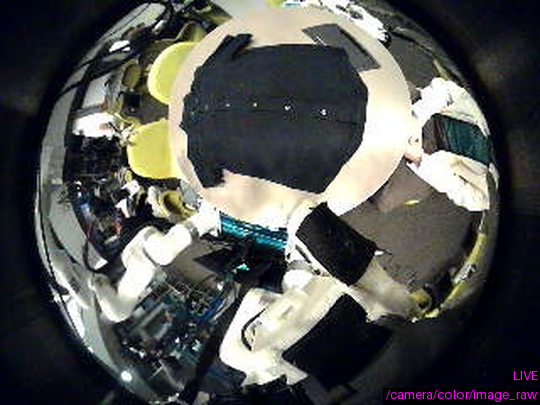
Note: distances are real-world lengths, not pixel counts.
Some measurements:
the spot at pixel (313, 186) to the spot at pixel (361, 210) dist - 37.7 inches
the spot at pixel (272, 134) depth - 12.5 inches
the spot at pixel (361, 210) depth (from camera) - 37.3 inches
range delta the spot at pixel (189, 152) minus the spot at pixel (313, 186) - 4.3 inches
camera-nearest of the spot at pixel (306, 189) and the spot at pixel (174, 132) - the spot at pixel (306, 189)
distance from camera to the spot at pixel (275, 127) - 12.2 inches
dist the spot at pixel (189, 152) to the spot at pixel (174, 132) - 6.4 inches
